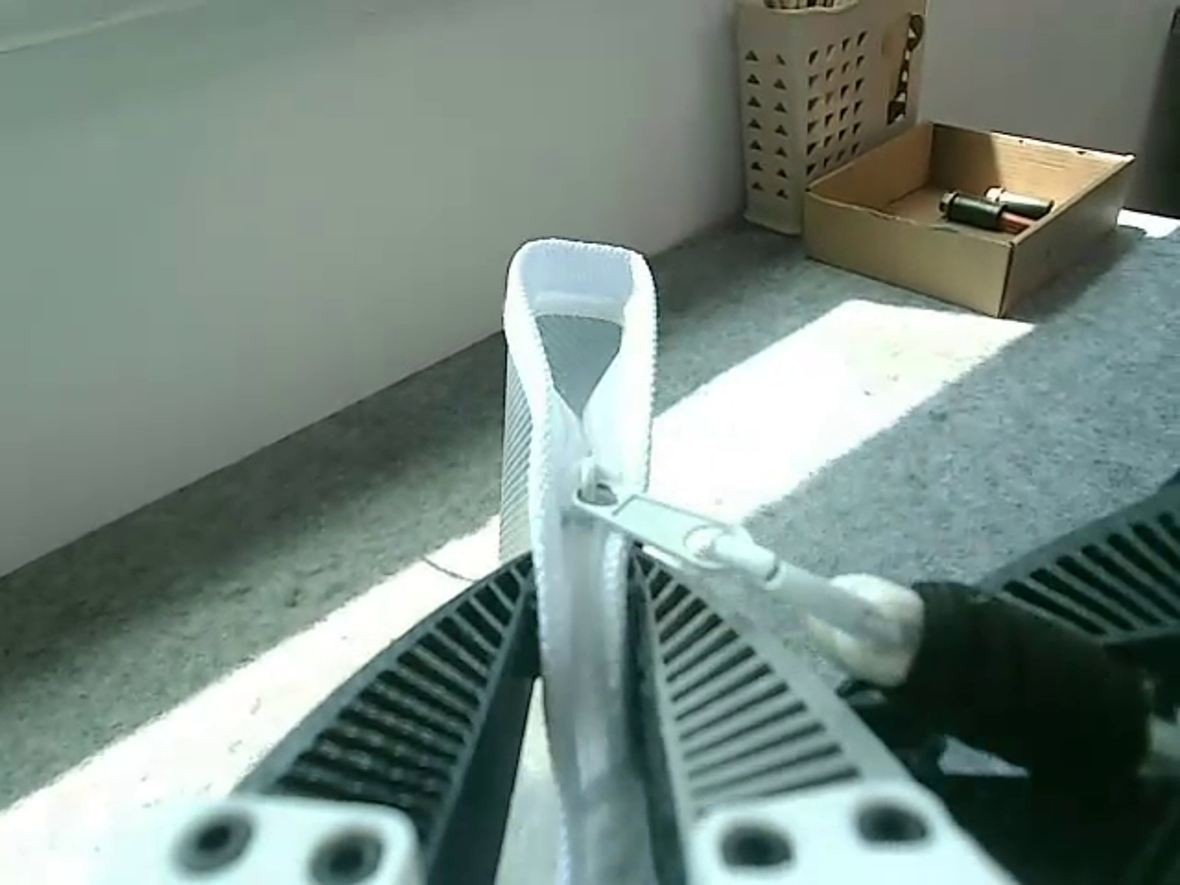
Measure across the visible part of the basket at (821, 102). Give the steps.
True size ≈ 13.5 cm
Opposite edges: (740, 118), (917, 118)
Apparent size = 917 − 740 = 177 px
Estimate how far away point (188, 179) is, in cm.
42.3
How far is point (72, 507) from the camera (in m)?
0.458
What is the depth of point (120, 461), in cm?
46.3
